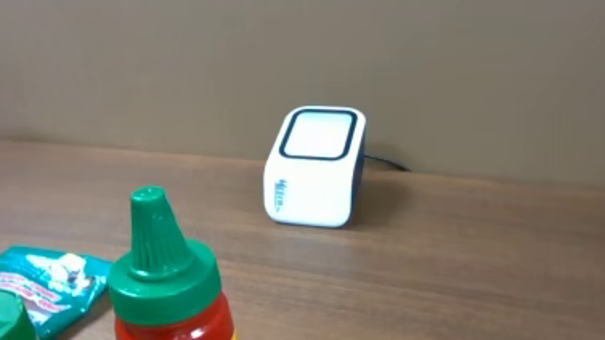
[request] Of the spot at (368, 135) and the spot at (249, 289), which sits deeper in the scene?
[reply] The spot at (368, 135).
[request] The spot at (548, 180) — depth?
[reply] 59.7 cm.
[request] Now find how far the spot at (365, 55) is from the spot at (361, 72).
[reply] 2.1 cm.
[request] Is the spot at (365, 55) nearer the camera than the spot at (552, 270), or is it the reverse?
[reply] The spot at (552, 270).
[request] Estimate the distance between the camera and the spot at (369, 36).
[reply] 59.5 cm.
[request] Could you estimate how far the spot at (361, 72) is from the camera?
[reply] 61.4 cm.
